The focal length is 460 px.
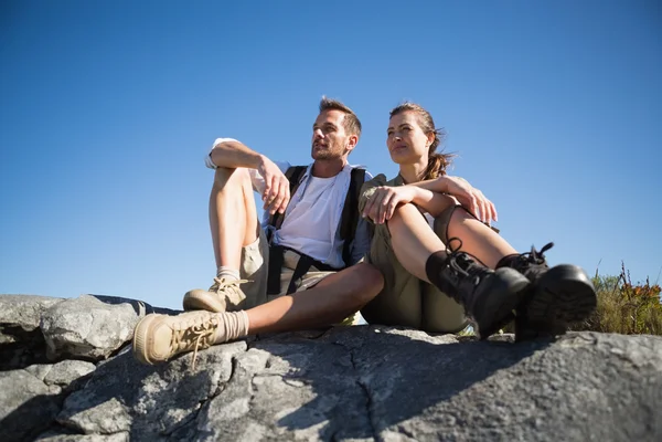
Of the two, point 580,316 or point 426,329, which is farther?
point 426,329

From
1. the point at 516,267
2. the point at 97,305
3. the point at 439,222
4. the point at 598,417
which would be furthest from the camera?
the point at 97,305

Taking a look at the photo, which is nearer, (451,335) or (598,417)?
(598,417)

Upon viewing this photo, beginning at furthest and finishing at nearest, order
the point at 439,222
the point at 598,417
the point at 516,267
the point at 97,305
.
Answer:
the point at 97,305 → the point at 439,222 → the point at 516,267 → the point at 598,417

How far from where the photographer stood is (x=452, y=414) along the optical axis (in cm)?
184

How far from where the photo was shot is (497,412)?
180cm

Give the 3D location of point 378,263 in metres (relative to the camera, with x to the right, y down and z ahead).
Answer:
(0.31, 0.27, 2.98)

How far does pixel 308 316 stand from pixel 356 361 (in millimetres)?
490

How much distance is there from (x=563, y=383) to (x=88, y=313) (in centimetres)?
305

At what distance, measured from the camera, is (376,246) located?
301 cm

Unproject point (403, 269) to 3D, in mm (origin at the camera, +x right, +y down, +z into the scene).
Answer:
(445, 295, 2842)

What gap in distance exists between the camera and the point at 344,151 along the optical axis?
14.0 feet

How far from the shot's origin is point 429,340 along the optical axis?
2664 millimetres

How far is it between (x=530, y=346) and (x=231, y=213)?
81.4 inches

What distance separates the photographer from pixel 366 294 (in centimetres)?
288

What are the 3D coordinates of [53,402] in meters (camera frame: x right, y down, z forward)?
(-1.79, 1.17, 2.98)

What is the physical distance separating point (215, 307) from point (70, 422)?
104 cm

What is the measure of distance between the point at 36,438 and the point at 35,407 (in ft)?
0.96

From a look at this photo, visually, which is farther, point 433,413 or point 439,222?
point 439,222

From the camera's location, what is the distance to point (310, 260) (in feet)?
11.5

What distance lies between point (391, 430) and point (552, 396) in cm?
65

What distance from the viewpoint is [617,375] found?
6.09 ft

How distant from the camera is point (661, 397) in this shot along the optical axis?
5.75ft
